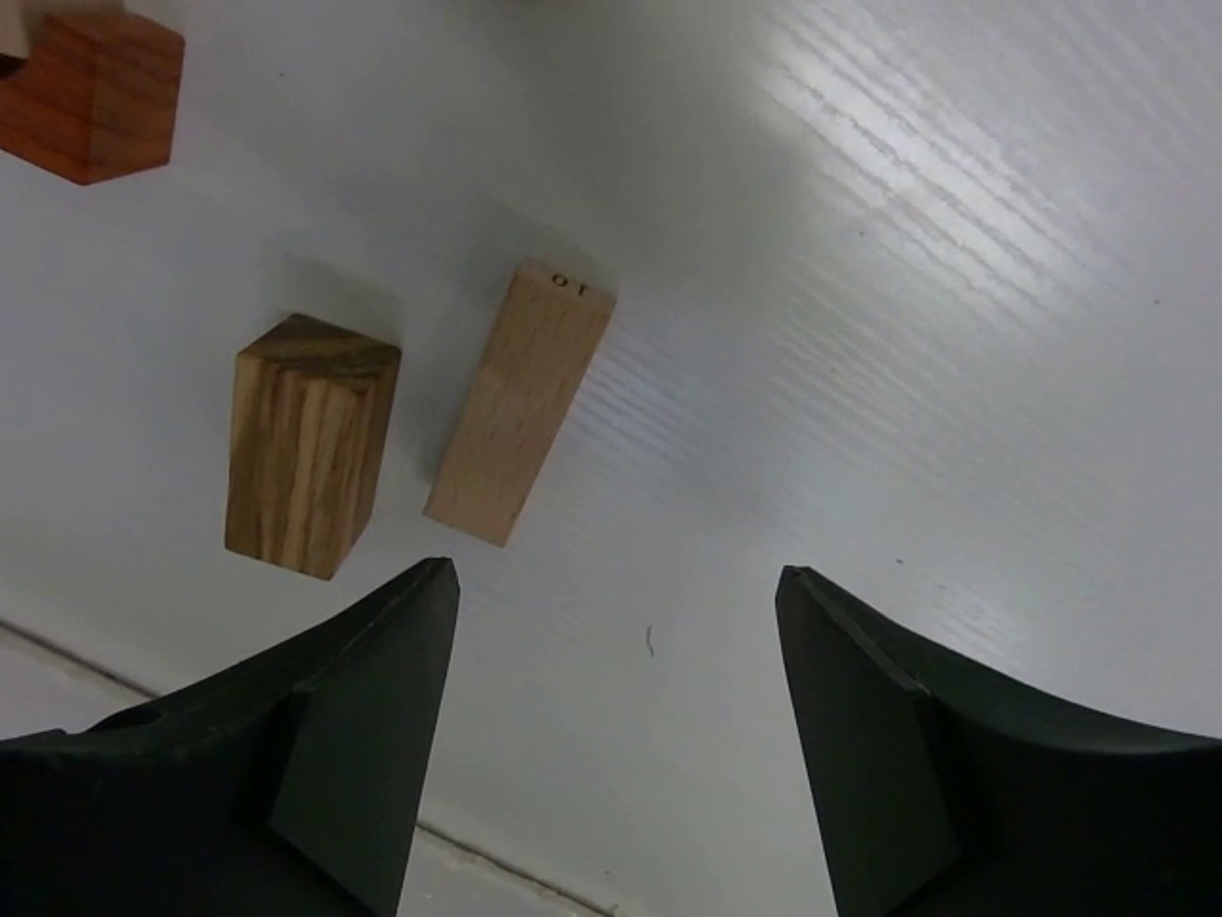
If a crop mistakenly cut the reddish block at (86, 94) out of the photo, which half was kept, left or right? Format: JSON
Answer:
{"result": "right"}
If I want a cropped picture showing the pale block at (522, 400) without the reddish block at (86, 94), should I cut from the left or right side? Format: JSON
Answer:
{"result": "left"}
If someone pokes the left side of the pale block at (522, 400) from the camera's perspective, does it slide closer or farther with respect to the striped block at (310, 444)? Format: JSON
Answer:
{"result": "farther"}
